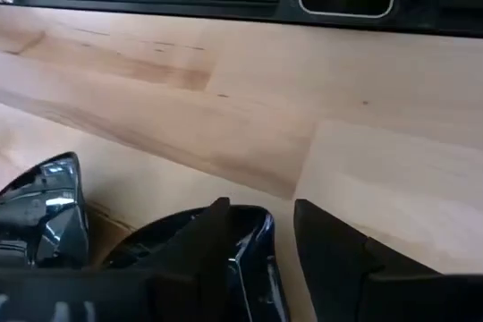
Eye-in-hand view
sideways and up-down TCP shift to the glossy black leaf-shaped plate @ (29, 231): Left by 12 cm, then down by 3 cm
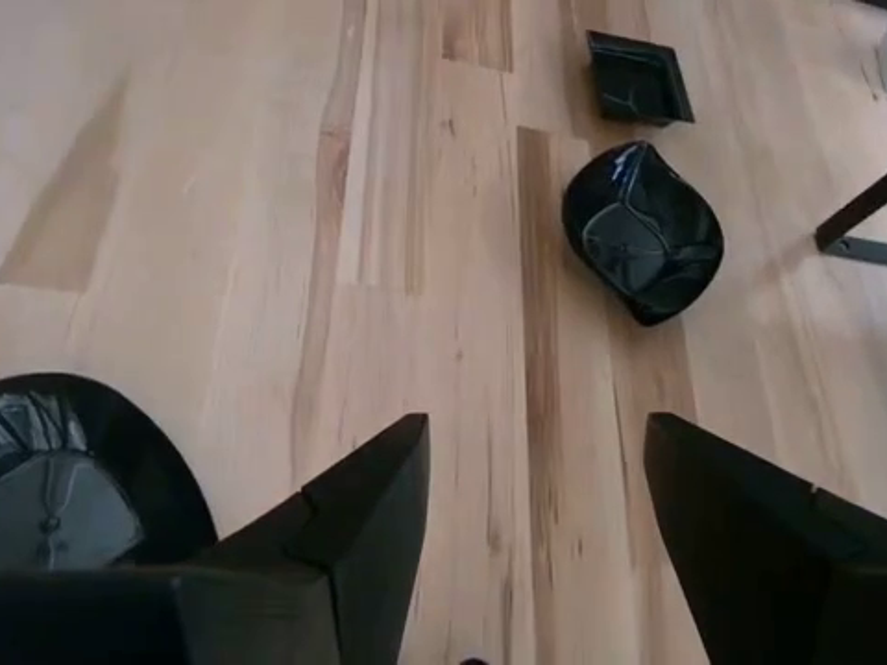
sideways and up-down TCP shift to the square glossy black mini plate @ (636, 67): Right by 8 cm, then up by 8 cm
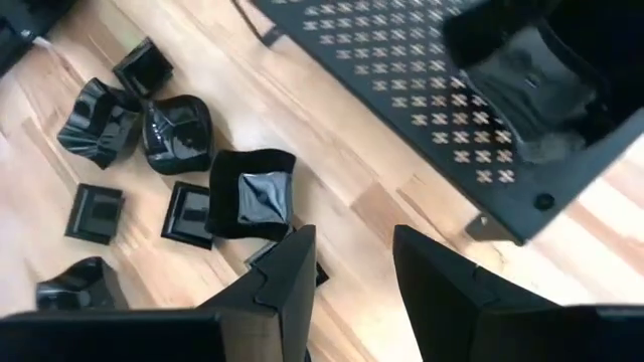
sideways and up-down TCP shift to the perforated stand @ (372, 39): Right by 2 cm, then up by 7 cm
